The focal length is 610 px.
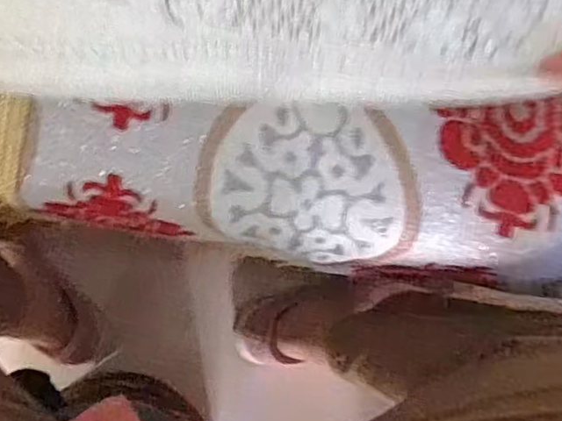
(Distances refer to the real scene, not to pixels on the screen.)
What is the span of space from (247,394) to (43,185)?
1.674 ft

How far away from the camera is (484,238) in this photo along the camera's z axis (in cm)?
50.0

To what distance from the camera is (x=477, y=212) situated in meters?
0.494

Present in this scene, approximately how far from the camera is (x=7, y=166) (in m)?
0.420

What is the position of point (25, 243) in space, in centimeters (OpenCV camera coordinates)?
(-31.7, 4.2, 71.3)

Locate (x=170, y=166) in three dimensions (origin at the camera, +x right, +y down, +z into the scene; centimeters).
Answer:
(-8.2, -3.3, 43.9)

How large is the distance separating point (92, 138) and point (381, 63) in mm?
204

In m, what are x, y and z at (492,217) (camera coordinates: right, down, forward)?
(0.147, 0.001, 0.497)

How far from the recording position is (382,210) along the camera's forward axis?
1.563ft

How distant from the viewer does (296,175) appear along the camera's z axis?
0.455 metres

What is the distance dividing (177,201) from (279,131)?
9.0 cm

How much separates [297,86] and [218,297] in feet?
1.705

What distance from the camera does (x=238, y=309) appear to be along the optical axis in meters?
0.853

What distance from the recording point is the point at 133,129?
1.401ft

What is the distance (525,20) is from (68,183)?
13.23 inches

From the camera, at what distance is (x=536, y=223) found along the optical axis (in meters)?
0.504

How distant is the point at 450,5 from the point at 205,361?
592 mm

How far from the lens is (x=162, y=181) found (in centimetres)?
44.0
